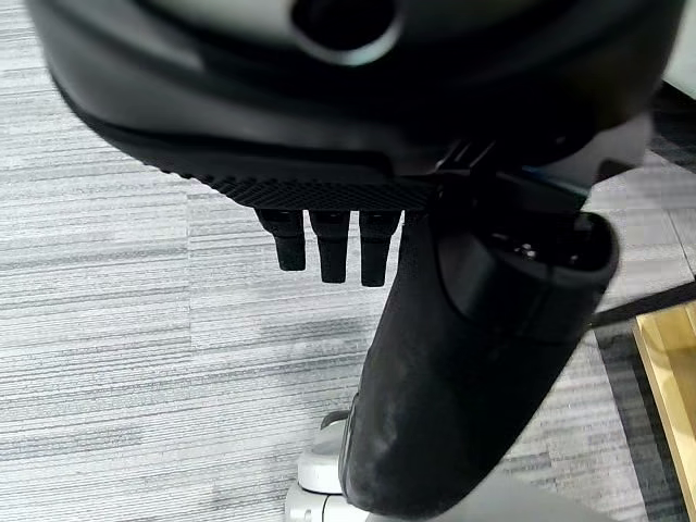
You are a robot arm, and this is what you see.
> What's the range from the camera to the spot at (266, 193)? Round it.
about 8 cm
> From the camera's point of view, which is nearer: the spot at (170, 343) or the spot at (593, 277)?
the spot at (593, 277)
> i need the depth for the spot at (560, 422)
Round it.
about 52 cm
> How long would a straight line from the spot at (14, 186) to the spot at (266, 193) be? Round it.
about 75 cm
